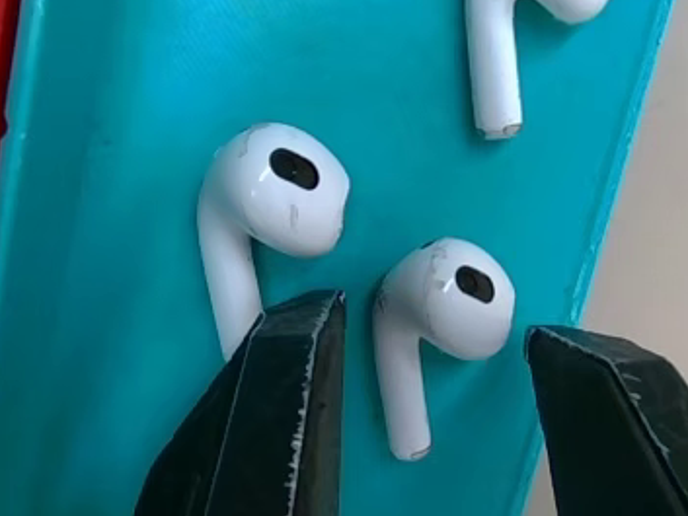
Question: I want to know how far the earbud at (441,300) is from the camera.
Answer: 94 millimetres

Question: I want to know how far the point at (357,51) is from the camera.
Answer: 98 millimetres

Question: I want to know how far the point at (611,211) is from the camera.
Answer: 107 millimetres

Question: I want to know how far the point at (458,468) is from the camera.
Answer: 108 millimetres

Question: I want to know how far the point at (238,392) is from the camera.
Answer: 71 millimetres

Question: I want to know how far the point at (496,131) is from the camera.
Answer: 99 millimetres

